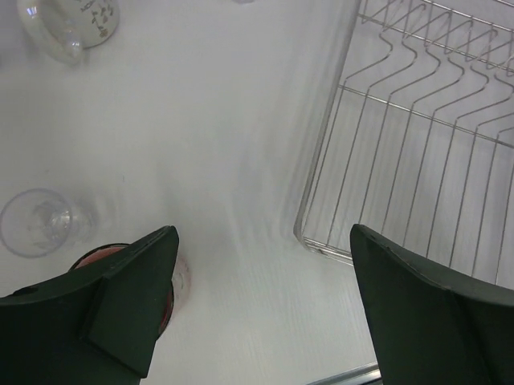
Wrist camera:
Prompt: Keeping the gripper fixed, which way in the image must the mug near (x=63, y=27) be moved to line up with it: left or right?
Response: Right

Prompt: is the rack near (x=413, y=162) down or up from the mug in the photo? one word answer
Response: Down

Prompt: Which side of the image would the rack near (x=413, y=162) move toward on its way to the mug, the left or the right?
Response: Left

